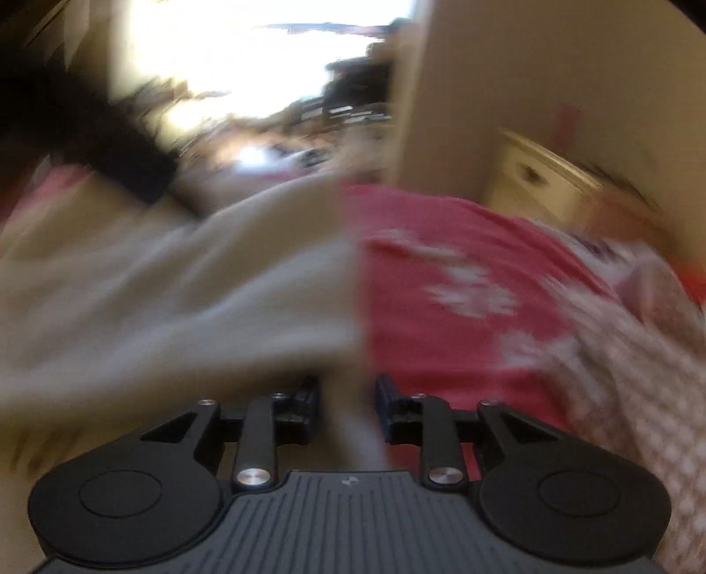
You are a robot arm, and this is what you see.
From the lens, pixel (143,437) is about 6.5 cm away.
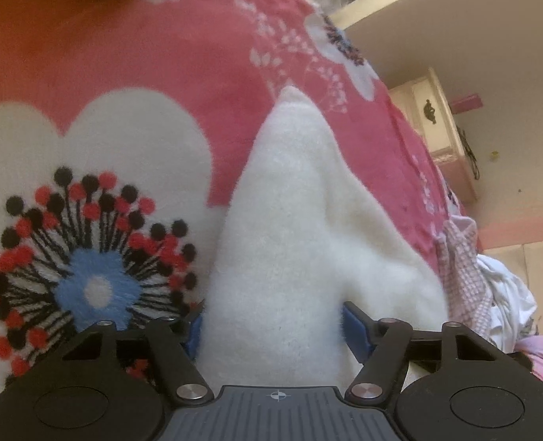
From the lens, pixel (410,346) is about 8.4 cm away.
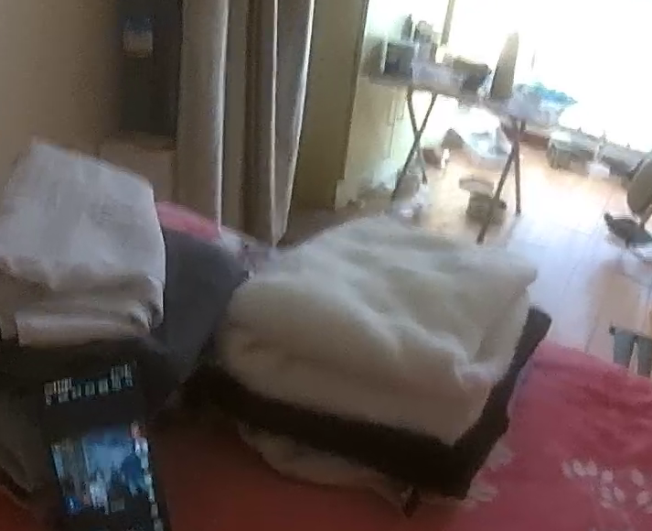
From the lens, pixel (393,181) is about 251.3 cm away.
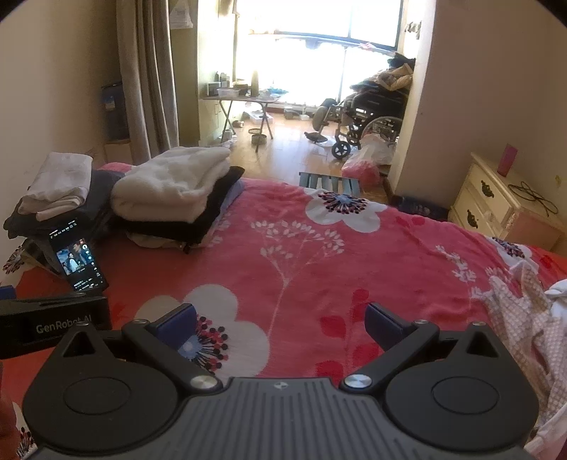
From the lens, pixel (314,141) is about 216.8 cm away.
